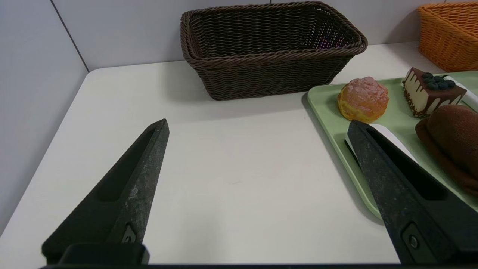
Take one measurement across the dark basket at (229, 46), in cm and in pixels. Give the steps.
Physical size ≈ 28.7 cm
Opposite edges: (184, 56), (366, 40)
Apparent size = √((366 - 184)² + (56 - 40)²) = 183 px
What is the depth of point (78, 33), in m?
0.473
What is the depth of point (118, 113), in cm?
41.9
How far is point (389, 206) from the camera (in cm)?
8.7
